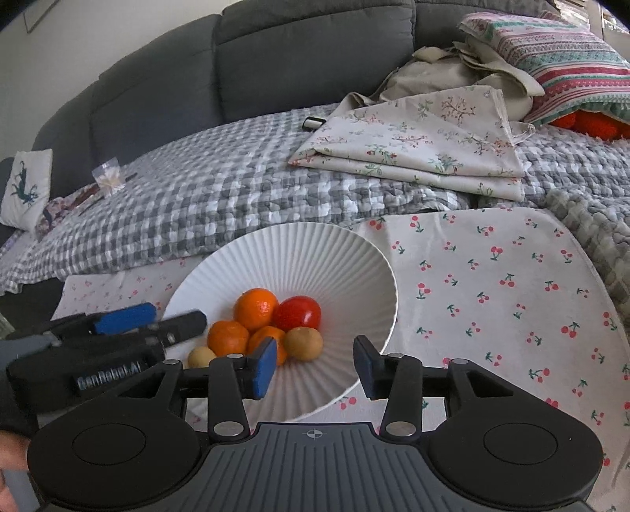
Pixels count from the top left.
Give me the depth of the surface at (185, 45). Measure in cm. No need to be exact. 66 cm
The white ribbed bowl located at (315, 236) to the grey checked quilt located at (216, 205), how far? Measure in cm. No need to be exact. 17 cm
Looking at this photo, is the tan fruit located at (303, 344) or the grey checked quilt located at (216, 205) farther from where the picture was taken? the grey checked quilt
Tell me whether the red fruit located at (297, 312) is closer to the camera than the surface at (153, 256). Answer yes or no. yes
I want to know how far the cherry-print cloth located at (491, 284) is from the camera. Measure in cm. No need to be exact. 23 cm
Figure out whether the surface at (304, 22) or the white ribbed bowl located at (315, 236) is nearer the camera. the white ribbed bowl located at (315, 236)
